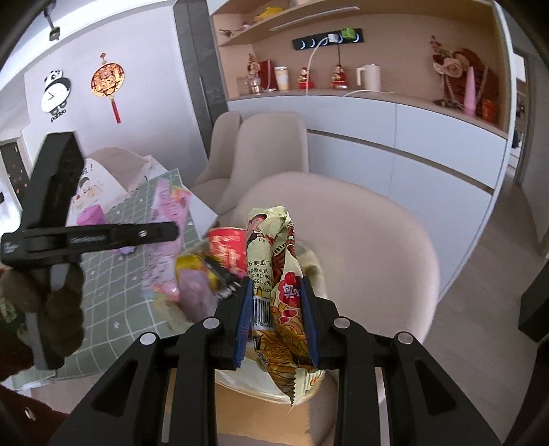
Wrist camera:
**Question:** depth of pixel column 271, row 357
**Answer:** ~9.4 cm.

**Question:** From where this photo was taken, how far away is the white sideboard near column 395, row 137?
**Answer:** ~63.3 cm.

